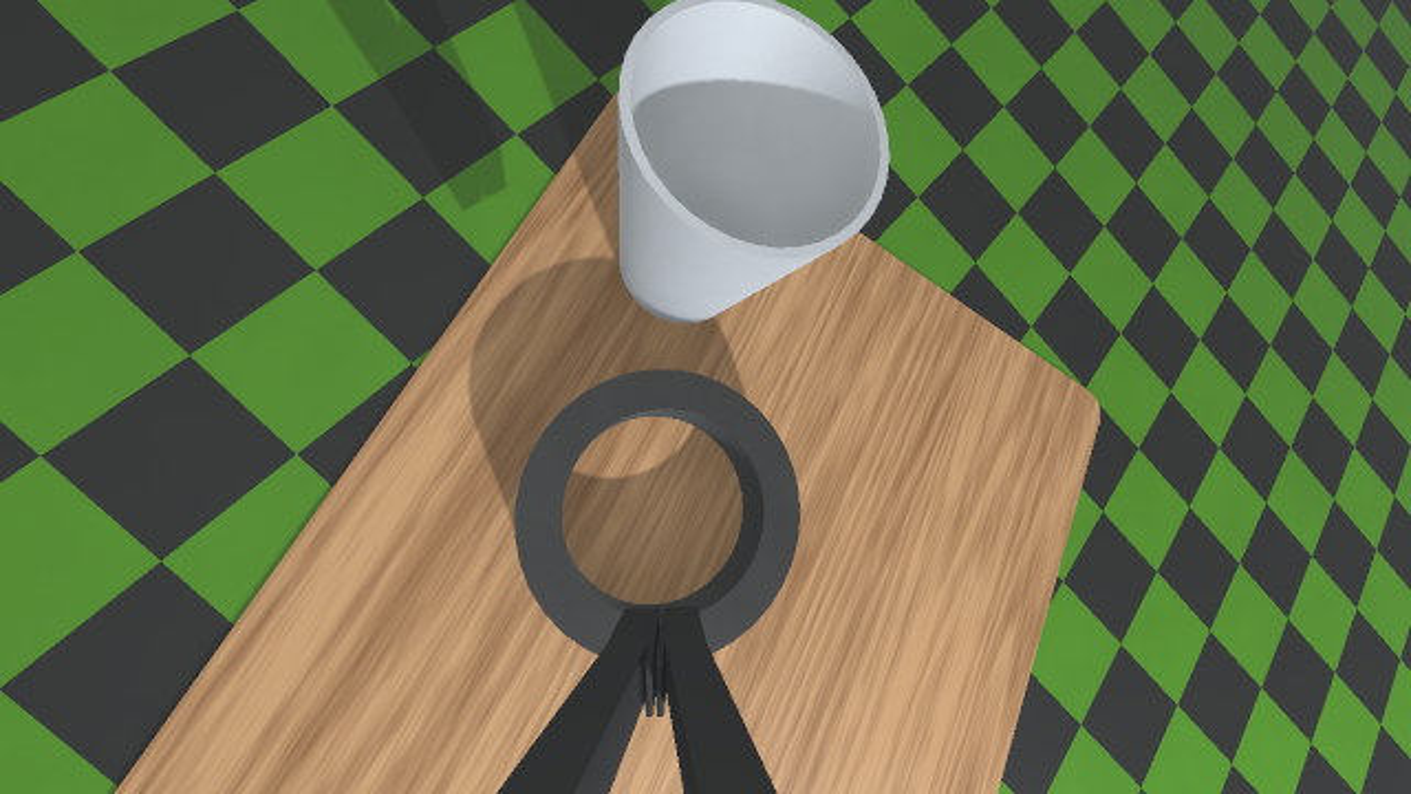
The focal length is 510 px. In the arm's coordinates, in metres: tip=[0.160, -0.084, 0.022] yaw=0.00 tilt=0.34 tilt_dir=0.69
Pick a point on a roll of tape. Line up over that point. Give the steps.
Roll of tape: pixel (750, 464)
Spot straight below the gripper: (626, 579)
Gap right in the picture ≈ 0.046 m
Gap up in the picture ≈ 0.045 m
Picture right, in the arm's axes = (cos(yaw), sin(yaw)) = (cos(0.00), sin(0.00)) = (1.000, 0.000)
Picture up, in the arm's axes = (-sin(yaw), cos(yaw)) = (0.000, 1.000)
Move = gap right × picture right + gap up × picture up = 0.046 × (1.000, 0.000) + 0.045 × (0.000, 1.000) = (0.046, 0.045) m
New position = tip + move = (0.160, -0.084) + (0.046, 0.045) = (0.206, -0.039) m
Distance to move = √(0.046² + 0.045²) = 0.064 m
Lined up before the move (within 0.02 m)? 0.064 ≥ 0.02, so no
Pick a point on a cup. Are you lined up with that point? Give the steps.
Cup: pixel (739, 153)
Spot straight below the gripper: (626, 579)
Gap right in the picture ≈ 0.037 m
Gap up in the picture ≈ 0.162 m
Picture right, in the arm's axes = (cos(yaw), sin(yaw)) = (cos(0.00), sin(0.00)) = (1.000, 0.000)
Picture up, in the arm's axes = (-sin(yaw), cos(yaw)) = (0.000, 1.000)
Move = gap right × picture right + gap up × picture up = 0.037 × (1.000, 0.000) + 0.162 × (0.000, 1.000) = (0.037, 0.162) m
New position = tip + move = (0.160, -0.084) + (0.037, 0.162) = (0.197, 0.078) m
Distance to move = √(0.037² + 0.162²) = 0.166 m
Lined up (within 0.02 m)? 0.166 ≥ 0.02, so no
